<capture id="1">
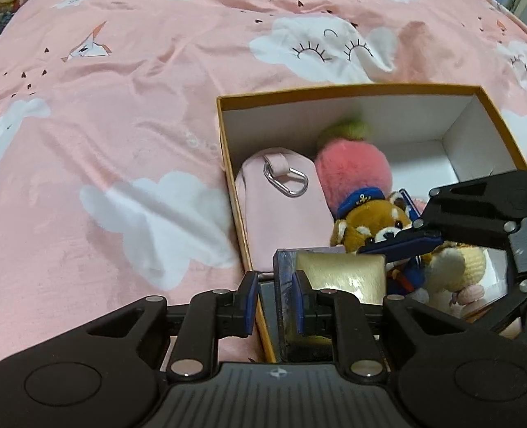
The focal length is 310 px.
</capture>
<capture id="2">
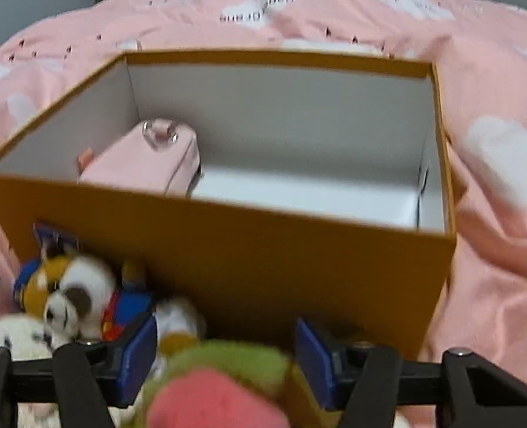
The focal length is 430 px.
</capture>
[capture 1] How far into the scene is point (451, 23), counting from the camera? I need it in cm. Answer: 37.4 cm
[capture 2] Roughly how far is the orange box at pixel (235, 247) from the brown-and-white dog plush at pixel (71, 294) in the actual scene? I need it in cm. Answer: 10.3 cm
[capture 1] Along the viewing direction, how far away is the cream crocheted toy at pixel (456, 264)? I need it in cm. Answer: 22.6 cm
